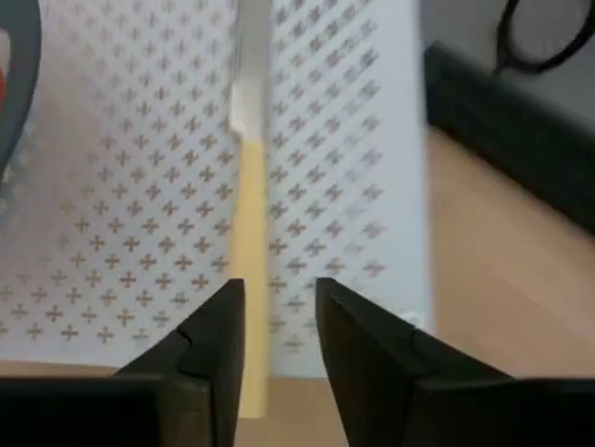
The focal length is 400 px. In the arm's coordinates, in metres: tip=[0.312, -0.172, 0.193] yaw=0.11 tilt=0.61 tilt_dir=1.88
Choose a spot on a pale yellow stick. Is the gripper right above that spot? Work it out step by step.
Pale yellow stick: pixel (247, 241)
Where the gripper would land: (284, 305)
Gap right in the picture ≈ -0.015 m
Gap up in the picture ≈ 0.025 m
Picture right, in the arm's axes = (cos(yaw), sin(yaw)) = (cos(0.11), sin(0.11)) = (0.994, 0.110)
Picture up, in the arm's axes = (-sin(yaw), cos(yaw)) = (-0.110, 0.994)
Move = gap right × picture right + gap up × picture up = -0.015 × (0.994, 0.110) + 0.025 × (-0.110, 0.994) = (-0.018, 0.023) m
Target = tip + move = (0.312, -0.172) + (-0.018, 0.023) = (0.294, -0.149) m
Distance to move = √((-0.018)² + 0.023²) = 0.029 m
Lined up (within 0.02 m)? 0.029 ≥ 0.02, so no
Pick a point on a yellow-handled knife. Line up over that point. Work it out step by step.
Yellow-handled knife: pixel (253, 54)
Where the gripper would land: (284, 305)
Gap right in the picture ≈ -0.012 m
Gap up in the picture ≈ 0.117 m
Picture right, in the arm's axes = (cos(yaw), sin(yaw)) = (cos(0.11), sin(0.11)) = (0.994, 0.110)
Picture up, in the arm's axes = (-sin(yaw), cos(yaw)) = (-0.110, 0.994)
Move = gap right × picture right + gap up × picture up = -0.012 × (0.994, 0.110) + 0.117 × (-0.110, 0.994) = (-0.025, 0.115) m
Target = tip + move = (0.312, -0.172) + (-0.025, 0.115) = (0.287, -0.057) m
Distance to move = √((-0.025)² + 0.115²) = 0.118 m
Lined up before the move (within 0.02 m)? 0.118 ≥ 0.02, so no
